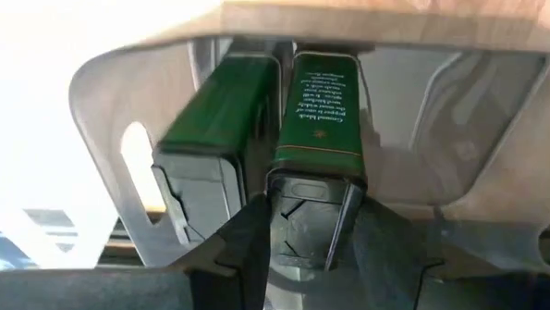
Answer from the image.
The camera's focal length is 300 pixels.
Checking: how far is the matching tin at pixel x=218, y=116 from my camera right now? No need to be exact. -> 11 centimetres
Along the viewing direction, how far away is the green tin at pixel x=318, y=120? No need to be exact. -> 10 centimetres
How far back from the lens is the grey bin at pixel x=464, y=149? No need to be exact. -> 18 centimetres
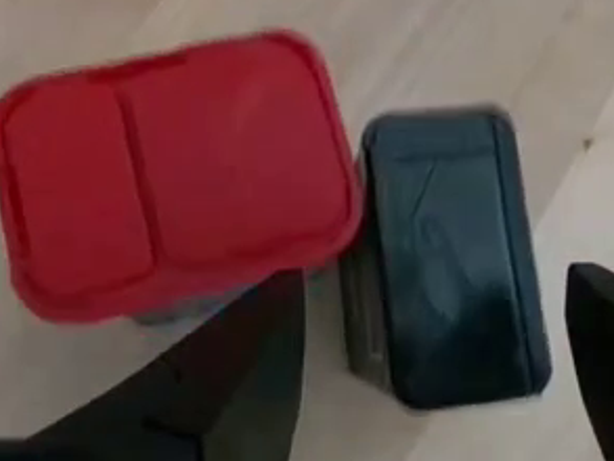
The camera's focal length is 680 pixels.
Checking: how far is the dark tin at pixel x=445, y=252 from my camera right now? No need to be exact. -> 13 centimetres
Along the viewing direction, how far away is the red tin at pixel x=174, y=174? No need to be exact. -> 13 centimetres
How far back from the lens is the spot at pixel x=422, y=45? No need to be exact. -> 22 centimetres
